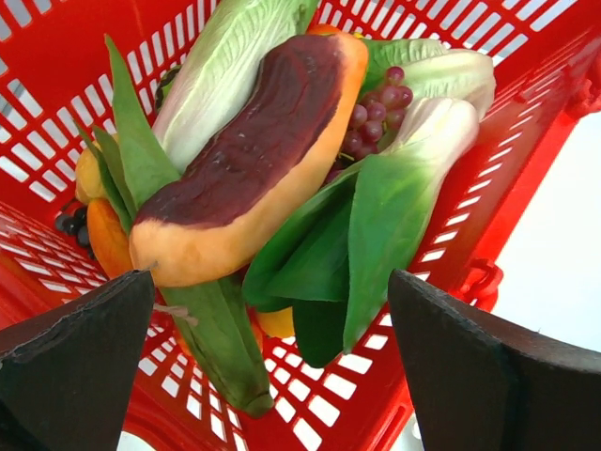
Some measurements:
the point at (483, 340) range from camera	8.5 cm.
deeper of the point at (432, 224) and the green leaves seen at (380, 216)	The point at (432, 224).
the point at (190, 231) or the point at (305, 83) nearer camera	The point at (190, 231).
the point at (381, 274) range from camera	21.8 cm.
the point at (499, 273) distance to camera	20.4 cm.
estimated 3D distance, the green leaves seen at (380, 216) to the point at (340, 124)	11.7 cm.
